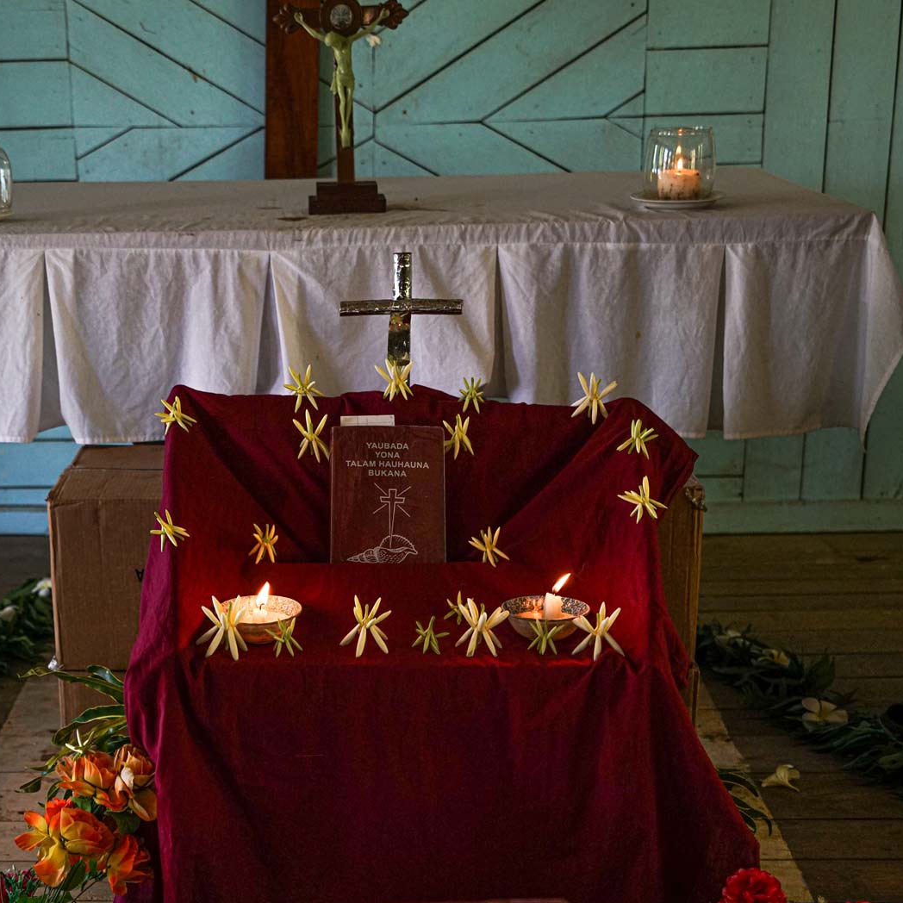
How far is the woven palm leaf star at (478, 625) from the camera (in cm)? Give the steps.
Opposite edges: (470, 598), (470, 658)
Actual span ~ 7.4 cm
Span in the image = 658 - 598 = 60 px
Focal length ~ 1520 px
Depth = focal length * actual span / span in the image = 1520 * 7.4 / 60 = 187.5 cm
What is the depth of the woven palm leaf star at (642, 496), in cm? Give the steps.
Opposite edges: (633, 490), (655, 521)
Actual span ~ 4.9 cm
Span in the image = sqrt((655 - 633)**2 + (521 - 490)**2) = 38 px
Depth = focal length * actual span / span in the image = 1520 * 4.9 / 38 = 196.0 cm
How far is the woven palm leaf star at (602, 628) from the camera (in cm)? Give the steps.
Opposite edges: (572, 654), (619, 608)
Actual span ~ 8.0 cm
Span in the image = sqrt((619 - 572)**2 + (654 - 608)**2) = 66 px
Depth = focal length * actual span / span in the image = 1520 * 8.0 / 66 = 184.2 cm
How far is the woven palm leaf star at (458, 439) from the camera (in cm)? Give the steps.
Opposite edges: (458, 413), (453, 459)
Actual span ~ 6.5 cm
Span in the image = sqrt((458 - 453)**2 + (459 - 413)**2) = 46 px
Depth = focal length * actual span / span in the image = 1520 * 6.5 / 46 = 214.8 cm
